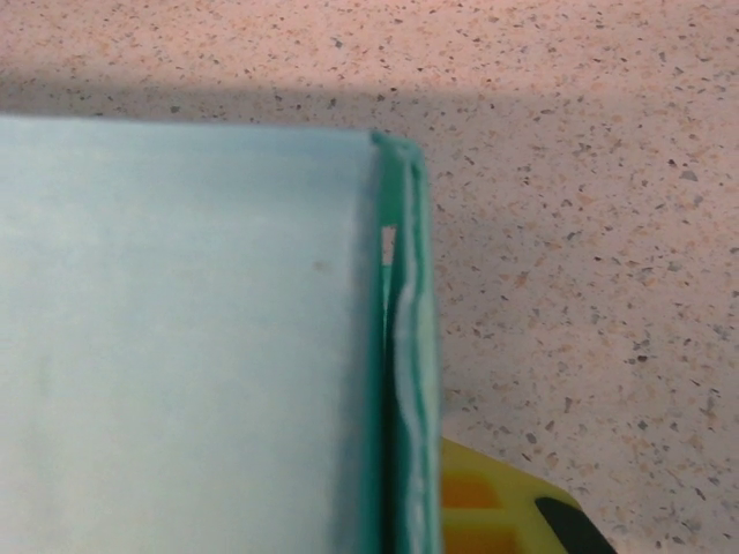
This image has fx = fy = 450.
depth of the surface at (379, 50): 195 millimeters
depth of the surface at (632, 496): 130 millimeters
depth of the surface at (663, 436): 133 millimeters
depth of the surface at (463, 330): 152 millimeters
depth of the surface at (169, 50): 212 millimeters
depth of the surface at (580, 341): 146 millimeters
